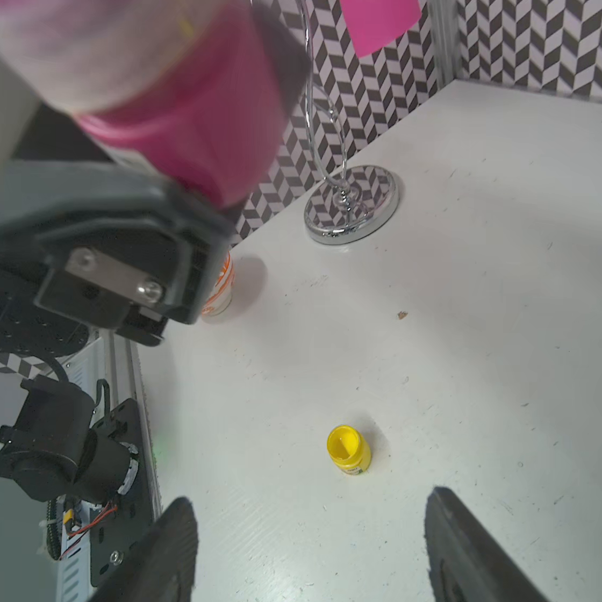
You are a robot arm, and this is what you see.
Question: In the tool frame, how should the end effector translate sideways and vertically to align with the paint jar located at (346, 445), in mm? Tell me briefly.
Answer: It's 44 millimeters right and 151 millimeters down.

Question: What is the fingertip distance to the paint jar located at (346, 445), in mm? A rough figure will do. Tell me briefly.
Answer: Looks like 230 millimeters.

